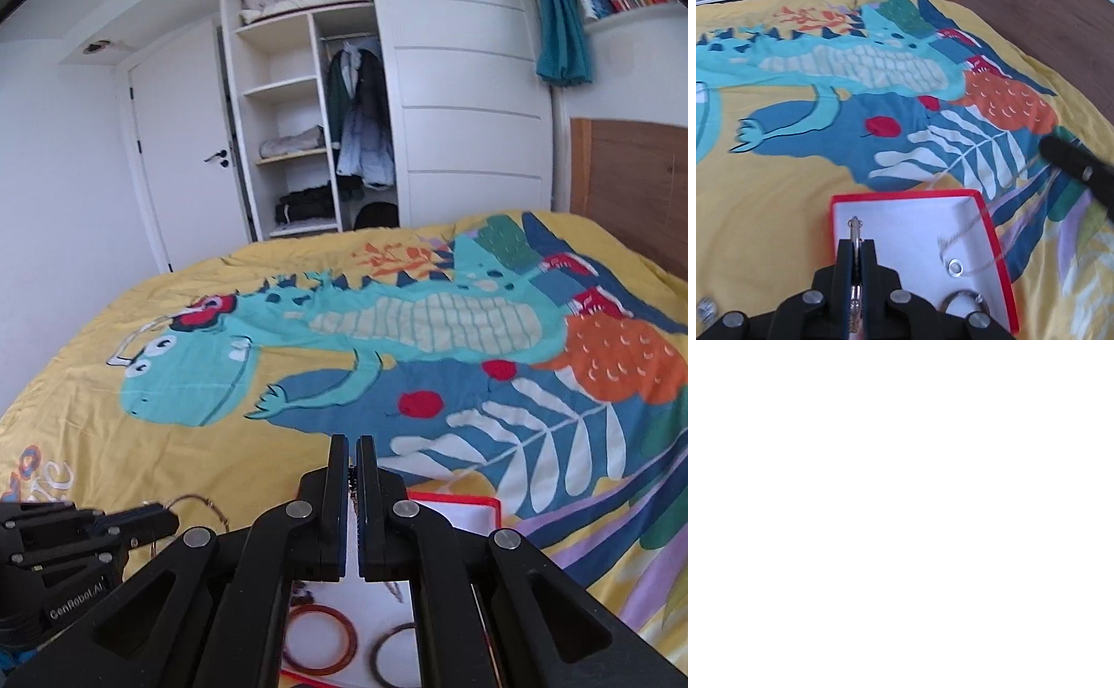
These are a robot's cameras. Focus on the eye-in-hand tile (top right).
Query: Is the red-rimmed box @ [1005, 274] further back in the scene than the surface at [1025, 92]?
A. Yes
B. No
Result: B
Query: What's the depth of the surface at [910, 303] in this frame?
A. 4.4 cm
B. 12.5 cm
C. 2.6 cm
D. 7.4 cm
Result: D
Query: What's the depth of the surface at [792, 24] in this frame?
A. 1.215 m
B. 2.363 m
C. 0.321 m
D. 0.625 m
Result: D
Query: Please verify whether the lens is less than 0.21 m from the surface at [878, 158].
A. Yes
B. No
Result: B
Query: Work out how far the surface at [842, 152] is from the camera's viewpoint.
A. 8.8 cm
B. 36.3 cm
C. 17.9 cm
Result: B
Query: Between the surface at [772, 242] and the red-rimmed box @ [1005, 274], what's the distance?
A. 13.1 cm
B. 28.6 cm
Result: B
